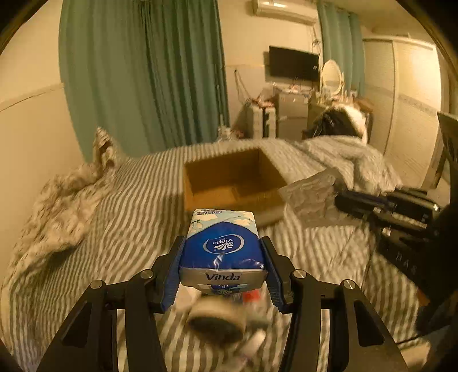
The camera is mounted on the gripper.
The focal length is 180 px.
Destination is the blue Vinda tissue pack. Moving the cardboard box at x=240, y=180 there: closer to the camera or farther from the camera?
closer
Picture-wise, is the cardboard box at x=240, y=180 up or down from the blue Vinda tissue pack?
up
